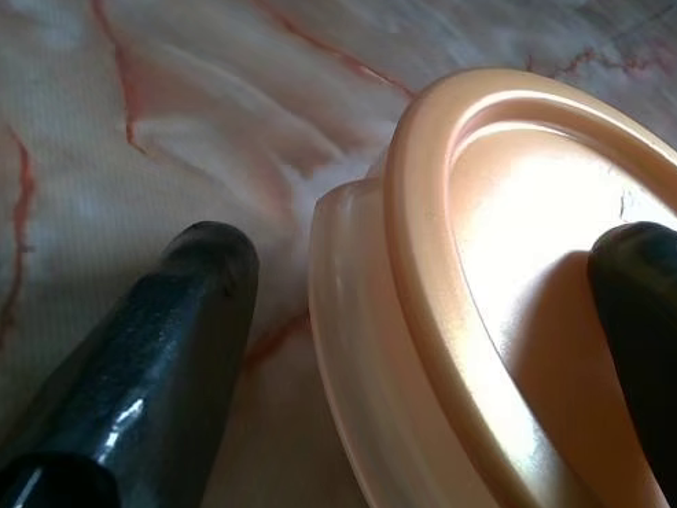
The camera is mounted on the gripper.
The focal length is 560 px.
- the depth at the spot at column 282, row 128?
(A) 68 mm
(B) 108 mm
(C) 172 mm
- (C) 172 mm
- the depth at the spot at column 559, row 35?
(A) 1255 mm
(B) 356 mm
(C) 668 mm
- (B) 356 mm
- the depth at the spot at column 401, row 88?
(A) 219 mm
(B) 101 mm
- (A) 219 mm
- the depth at the spot at column 532, row 279?
(A) 103 mm
(B) 208 mm
- (A) 103 mm
- the depth at the spot at column 654, row 205?
(A) 278 mm
(B) 132 mm
- (B) 132 mm
- the depth at the spot at column 460, row 146?
(A) 111 mm
(B) 162 mm
- (A) 111 mm
- does the spot at column 396, row 501 exceed 30 mm in distance from the camera
(A) Yes
(B) No
- (A) Yes
- Using depth, how far is the spot at column 282, row 128 from the spot at column 460, row 146?
(A) 76 mm
(B) 130 mm
- (A) 76 mm
